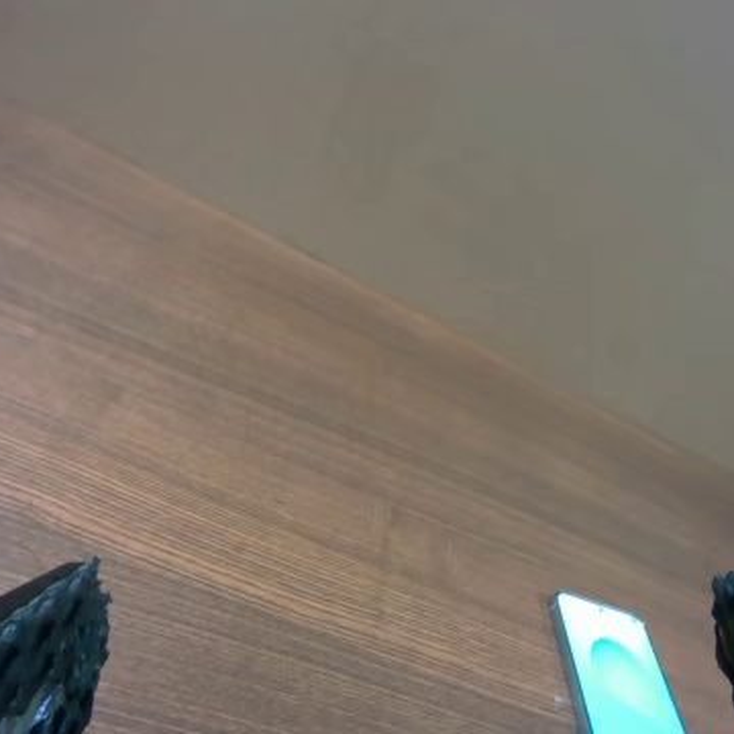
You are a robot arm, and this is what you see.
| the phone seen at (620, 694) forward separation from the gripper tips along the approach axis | 17.1 cm |
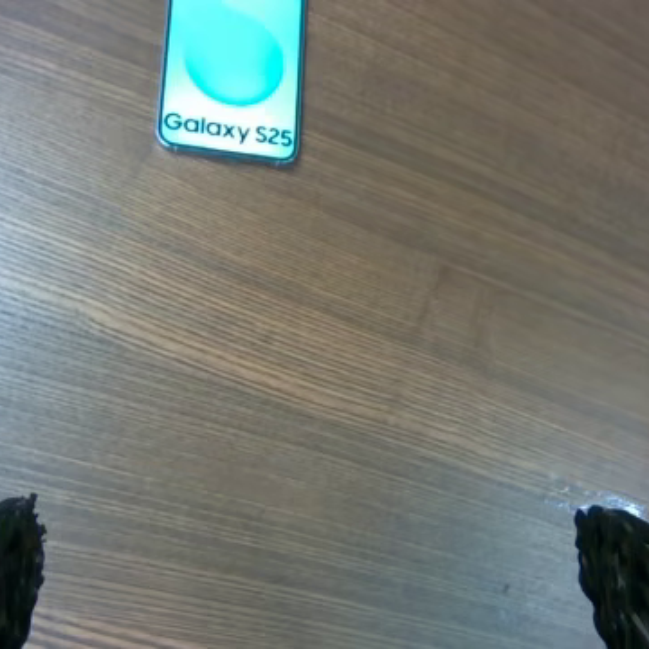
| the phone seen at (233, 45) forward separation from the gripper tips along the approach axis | 25.7 cm |
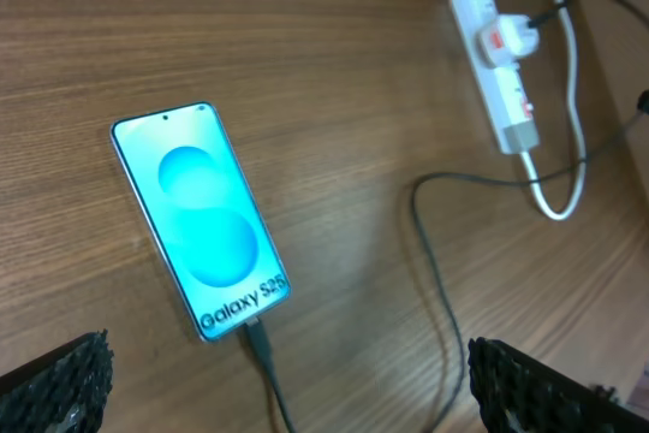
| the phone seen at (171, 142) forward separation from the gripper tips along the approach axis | 17.0 cm |
